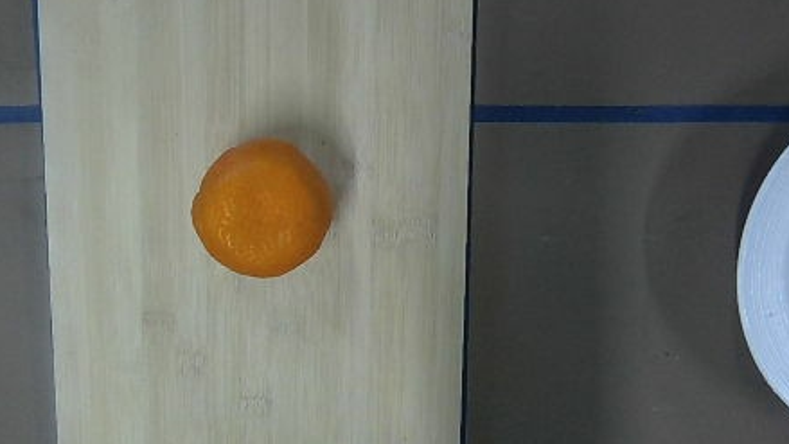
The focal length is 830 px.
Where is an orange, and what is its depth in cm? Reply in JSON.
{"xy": [263, 207], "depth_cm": 42.0}
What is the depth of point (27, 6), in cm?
47.4
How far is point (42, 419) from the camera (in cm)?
51.5
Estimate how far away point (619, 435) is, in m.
0.52
